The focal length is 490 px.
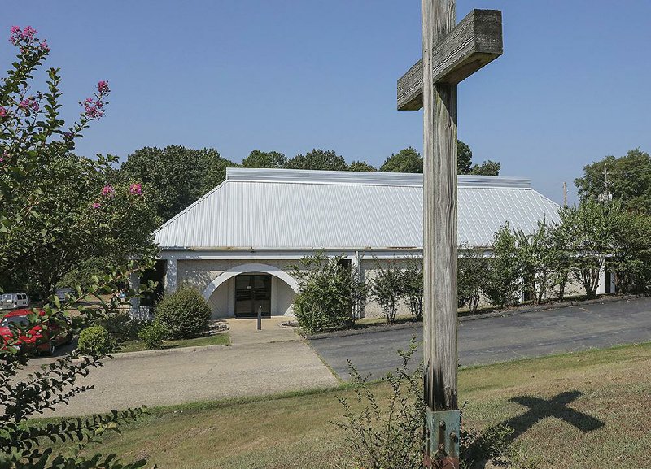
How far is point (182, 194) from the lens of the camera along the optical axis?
153ft

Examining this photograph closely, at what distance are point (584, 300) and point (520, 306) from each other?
8.48 ft

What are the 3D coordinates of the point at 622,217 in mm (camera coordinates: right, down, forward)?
(11150, -642, 18234)

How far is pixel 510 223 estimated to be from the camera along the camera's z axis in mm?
23688

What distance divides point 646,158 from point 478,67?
65.7 metres

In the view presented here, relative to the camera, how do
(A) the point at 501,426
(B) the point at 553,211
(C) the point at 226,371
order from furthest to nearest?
(B) the point at 553,211 → (C) the point at 226,371 → (A) the point at 501,426

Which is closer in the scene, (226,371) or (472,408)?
(472,408)

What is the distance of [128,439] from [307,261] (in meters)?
10.1

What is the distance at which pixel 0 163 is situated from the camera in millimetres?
2289

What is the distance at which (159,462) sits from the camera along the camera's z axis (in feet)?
19.5

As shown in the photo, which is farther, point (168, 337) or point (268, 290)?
point (268, 290)

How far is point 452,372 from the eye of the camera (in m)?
3.62

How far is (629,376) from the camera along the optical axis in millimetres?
6664

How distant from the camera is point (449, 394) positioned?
142 inches

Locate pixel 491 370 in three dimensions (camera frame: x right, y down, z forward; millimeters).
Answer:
(3340, 2727, 9734)

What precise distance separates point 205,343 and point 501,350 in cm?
873

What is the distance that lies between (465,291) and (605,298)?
5.48m

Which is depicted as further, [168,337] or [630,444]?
[168,337]

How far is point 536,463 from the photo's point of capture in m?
3.95

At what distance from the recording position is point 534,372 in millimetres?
8820

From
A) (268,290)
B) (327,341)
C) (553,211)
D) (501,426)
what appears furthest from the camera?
(553,211)

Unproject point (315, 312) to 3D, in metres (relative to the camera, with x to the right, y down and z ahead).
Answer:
(-0.34, 2.61, 16.19)

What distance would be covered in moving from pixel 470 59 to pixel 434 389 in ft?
7.72
